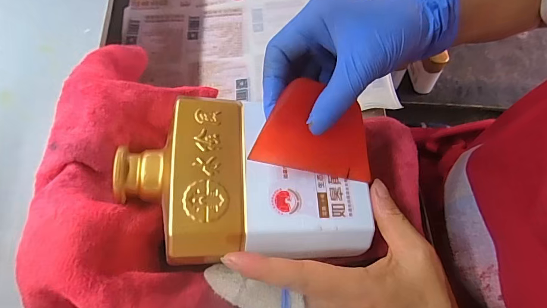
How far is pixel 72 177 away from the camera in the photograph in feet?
0.75

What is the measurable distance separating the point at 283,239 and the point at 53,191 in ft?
0.44

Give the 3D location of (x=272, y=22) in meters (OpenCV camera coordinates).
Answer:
(0.000, -0.163, 0.448)

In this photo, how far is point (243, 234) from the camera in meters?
0.22

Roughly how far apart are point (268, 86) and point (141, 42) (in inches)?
11.11

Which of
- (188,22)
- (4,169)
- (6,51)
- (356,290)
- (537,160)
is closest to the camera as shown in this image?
(356,290)

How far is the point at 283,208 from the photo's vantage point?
232 millimetres

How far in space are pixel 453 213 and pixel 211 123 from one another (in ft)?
0.77

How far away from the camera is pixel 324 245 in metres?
0.23

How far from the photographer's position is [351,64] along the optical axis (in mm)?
220

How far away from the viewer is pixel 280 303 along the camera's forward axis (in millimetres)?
219

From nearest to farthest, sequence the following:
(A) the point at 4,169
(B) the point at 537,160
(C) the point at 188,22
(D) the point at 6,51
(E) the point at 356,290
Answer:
(E) the point at 356,290 < (B) the point at 537,160 < (A) the point at 4,169 < (D) the point at 6,51 < (C) the point at 188,22

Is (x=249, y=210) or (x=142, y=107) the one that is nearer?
(x=249, y=210)

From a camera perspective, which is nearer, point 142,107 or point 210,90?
point 142,107

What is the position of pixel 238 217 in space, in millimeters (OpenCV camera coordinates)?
(-21, 39, 223)

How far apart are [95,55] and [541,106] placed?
1.049ft

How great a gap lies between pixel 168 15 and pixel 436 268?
421 millimetres

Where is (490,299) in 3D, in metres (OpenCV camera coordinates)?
(0.175, 0.117, 0.274)

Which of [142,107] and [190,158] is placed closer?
[190,158]

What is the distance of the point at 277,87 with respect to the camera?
230 millimetres

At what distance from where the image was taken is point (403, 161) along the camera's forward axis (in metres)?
0.30

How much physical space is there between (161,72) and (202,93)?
0.499ft

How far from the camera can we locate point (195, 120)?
0.24 m
